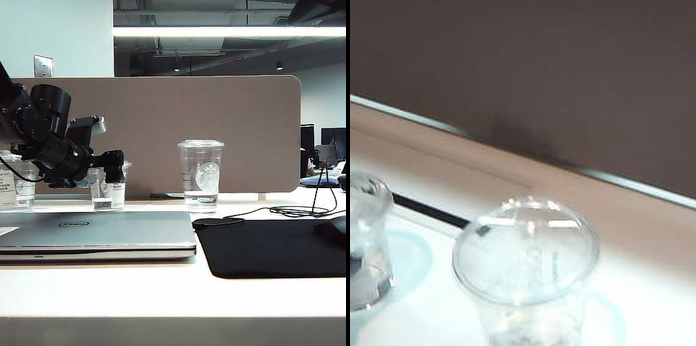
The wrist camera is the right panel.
Where along the depth axis is point (544, 67), counting from the camera? No need to be exact. Answer in a sentence.
=> Point (544, 67) sits about 0.58 m away.
How far is the taller cup at (525, 291) from where the picture was taken? No need to be exact. Tell me briefly.
=> Estimated at 0.34 m.
What distance is point (495, 120) from the camera at? No need to be exact. Tell me briefly.
=> Approximately 0.67 m.
What's the camera's distance to point (360, 260)? No need to be exact. Tell me briefly.
=> Estimated at 0.48 m.
Is point (468, 78) farther from the camera than point (591, 69)?
=> Yes.
For this image, determine the depth of point (680, 233). No need to be exact. Tell me briefly.
=> Approximately 0.57 m.
